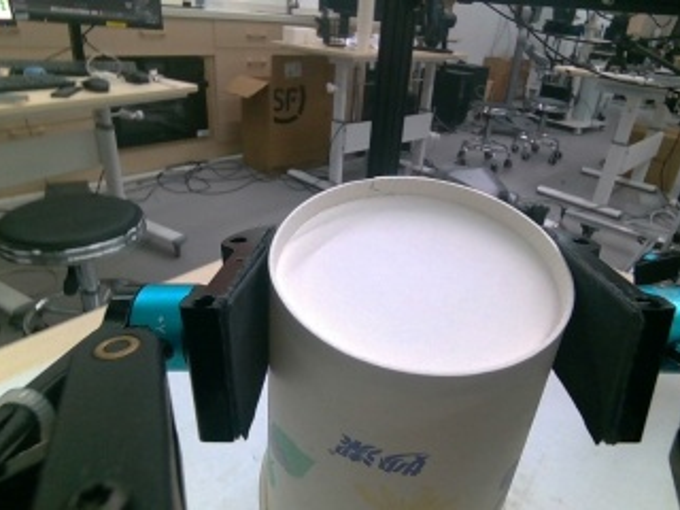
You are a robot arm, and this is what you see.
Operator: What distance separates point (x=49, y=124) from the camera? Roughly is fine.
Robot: approximately 172 cm
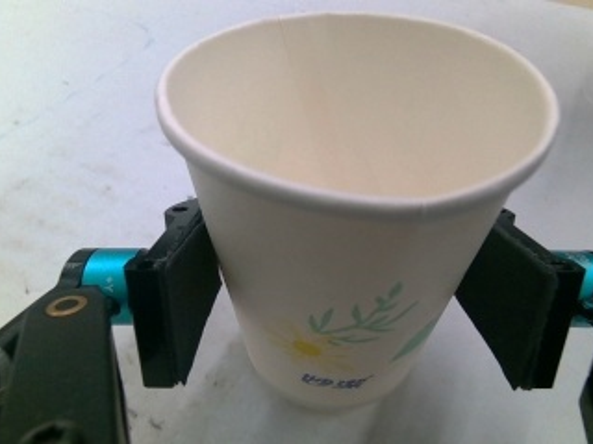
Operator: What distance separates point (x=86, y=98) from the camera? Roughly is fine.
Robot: approximately 21 cm
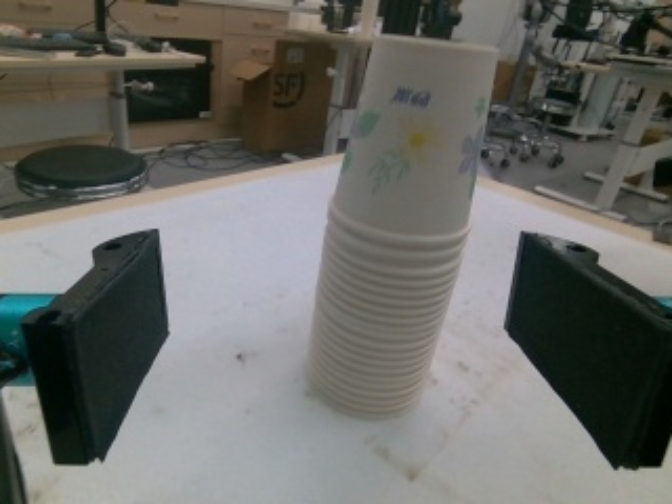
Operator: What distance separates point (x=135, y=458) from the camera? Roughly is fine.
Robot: approximately 21 cm
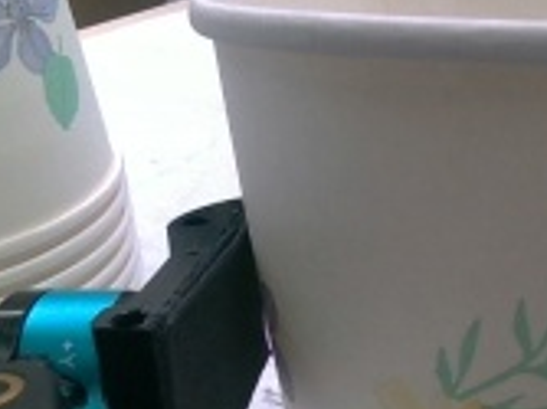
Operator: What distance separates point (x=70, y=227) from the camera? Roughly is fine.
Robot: approximately 15 cm
